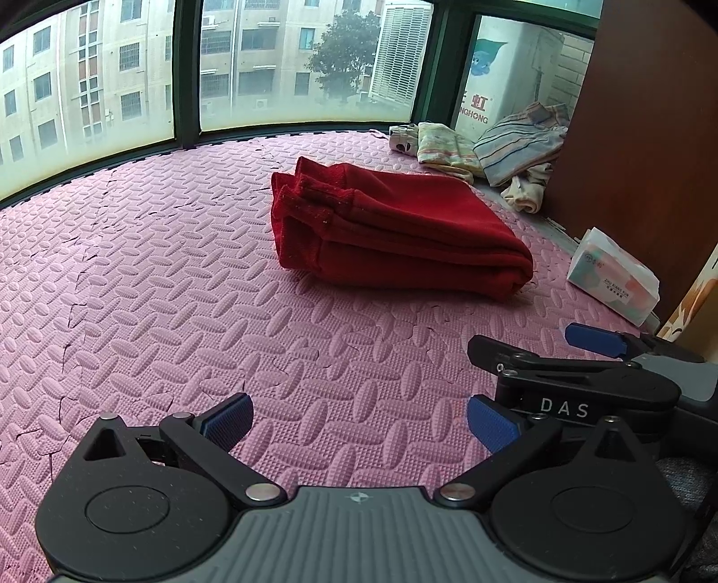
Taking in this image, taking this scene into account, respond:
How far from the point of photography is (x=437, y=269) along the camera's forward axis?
0.28 meters

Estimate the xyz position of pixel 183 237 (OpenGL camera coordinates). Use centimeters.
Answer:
(-19.7, 8.7, -32.5)

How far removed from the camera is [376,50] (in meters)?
0.61

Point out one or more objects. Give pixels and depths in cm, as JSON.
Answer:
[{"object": "pink foam mat", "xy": [157, 286], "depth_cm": 26.9}, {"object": "red garment", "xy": [394, 232], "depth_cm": 26.2}]

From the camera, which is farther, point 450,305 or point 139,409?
point 450,305

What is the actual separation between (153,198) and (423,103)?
2.327ft

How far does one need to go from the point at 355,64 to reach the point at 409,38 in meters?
0.17

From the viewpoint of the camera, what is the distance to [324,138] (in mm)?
634

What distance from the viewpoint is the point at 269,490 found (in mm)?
60

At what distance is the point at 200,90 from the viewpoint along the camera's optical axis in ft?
1.69

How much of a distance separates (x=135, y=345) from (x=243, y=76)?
62.4 centimetres

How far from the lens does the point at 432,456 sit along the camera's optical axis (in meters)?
0.19

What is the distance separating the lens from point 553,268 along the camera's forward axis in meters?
0.37

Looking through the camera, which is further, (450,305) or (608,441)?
(450,305)

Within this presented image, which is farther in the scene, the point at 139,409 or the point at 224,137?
the point at 224,137

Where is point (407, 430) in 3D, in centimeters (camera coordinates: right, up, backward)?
(3.0, -7.3, -20.3)

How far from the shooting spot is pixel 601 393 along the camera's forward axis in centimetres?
10.3

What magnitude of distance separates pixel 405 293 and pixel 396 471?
16.5 centimetres
